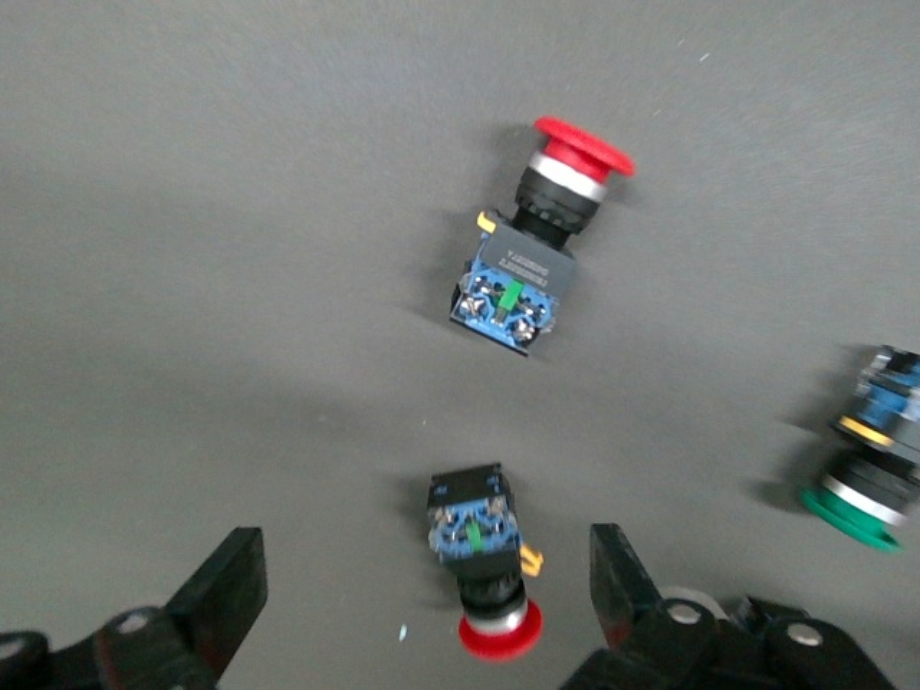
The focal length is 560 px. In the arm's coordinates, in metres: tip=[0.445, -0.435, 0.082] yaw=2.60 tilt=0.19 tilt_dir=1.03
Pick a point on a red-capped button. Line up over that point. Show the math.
Red-capped button: pixel (572, 147)
Spot straight below the gripper: (440, 439)
Gap right in the picture ≈ 0.048 m
Gap up in the picture ≈ 0.118 m
Picture right, in the arm's axes = (cos(yaw), sin(yaw)) = (cos(2.60), sin(2.60)) = (-0.857, 0.516)
Picture up, in the arm's axes = (-sin(yaw), cos(yaw)) = (-0.516, -0.857)
Move = gap right * picture right + gap up * picture up = 0.048 * (-0.857, 0.516) + 0.118 * (-0.516, -0.857) = (-0.102, -0.076) m
New position = tip + move = (0.445, -0.435) + (-0.102, -0.076) = (0.343, -0.511) m
Distance to move = sqrt((-0.102)^2 + (-0.076)^2) = 0.127 m
Lined up already (within 0.02 m)? 0.127 >= 0.02, so no
